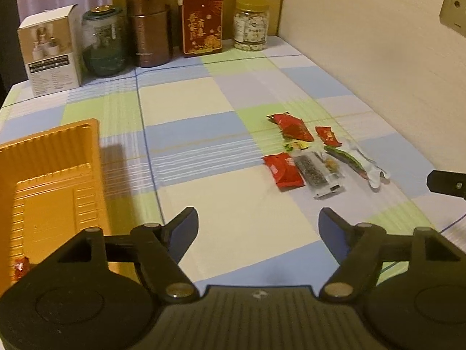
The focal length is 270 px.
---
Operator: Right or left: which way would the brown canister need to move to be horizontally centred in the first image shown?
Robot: right
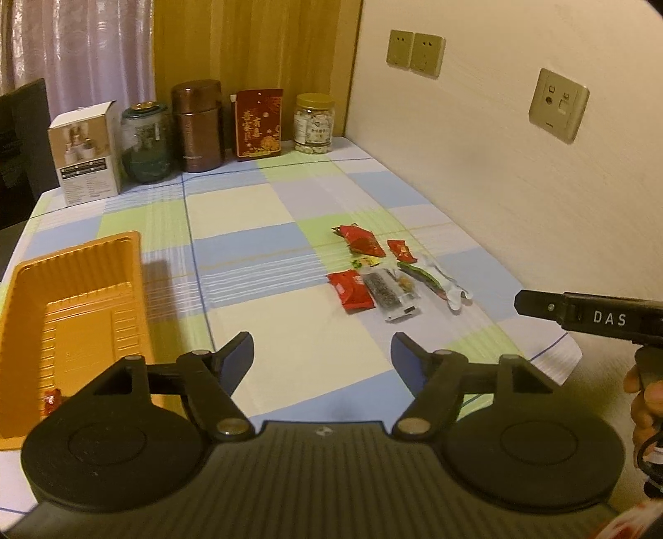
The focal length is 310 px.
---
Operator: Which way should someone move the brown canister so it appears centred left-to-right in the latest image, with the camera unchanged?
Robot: right
